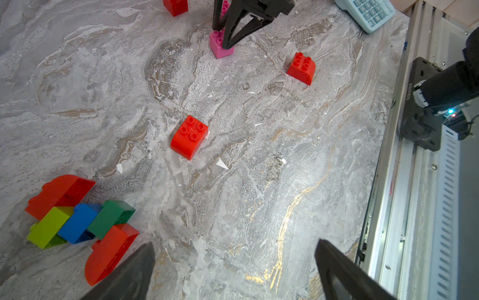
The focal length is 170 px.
### Are my fingertips within 400 millimetres of the lego located at (188,138)?
yep

